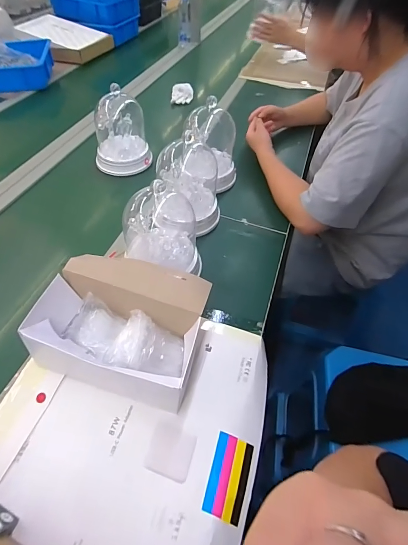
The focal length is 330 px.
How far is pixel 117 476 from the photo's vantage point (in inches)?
17.33

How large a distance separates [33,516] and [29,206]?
0.680 metres

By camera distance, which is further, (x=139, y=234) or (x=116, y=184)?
(x=116, y=184)

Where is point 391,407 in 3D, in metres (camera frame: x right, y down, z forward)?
(0.403, 0.286, 0.780)

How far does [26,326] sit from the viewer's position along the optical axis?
44.5 cm

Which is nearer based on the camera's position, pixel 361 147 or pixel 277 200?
pixel 361 147

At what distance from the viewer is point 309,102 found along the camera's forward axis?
979 mm

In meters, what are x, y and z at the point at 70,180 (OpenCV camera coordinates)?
(-0.405, -0.278, 0.925)

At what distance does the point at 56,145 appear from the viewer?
0.926 meters

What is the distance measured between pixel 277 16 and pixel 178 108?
0.591m

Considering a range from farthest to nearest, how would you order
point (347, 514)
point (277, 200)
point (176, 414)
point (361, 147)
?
point (277, 200) → point (361, 147) → point (176, 414) → point (347, 514)

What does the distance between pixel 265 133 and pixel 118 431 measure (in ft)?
2.410

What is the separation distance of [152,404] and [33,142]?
4.026ft

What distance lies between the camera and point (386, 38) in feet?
2.028

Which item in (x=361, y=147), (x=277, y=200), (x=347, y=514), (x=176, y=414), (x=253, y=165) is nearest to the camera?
(x=347, y=514)

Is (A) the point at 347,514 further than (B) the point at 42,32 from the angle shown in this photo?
No

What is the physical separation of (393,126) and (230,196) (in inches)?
14.16

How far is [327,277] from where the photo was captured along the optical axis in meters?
0.895

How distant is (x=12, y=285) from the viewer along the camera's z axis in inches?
33.98

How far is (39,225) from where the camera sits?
34.60 inches

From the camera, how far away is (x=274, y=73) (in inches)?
52.35

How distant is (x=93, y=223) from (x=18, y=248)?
0.253 metres

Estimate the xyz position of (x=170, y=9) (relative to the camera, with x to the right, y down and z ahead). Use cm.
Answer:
(-22.5, -173.8, 196.0)
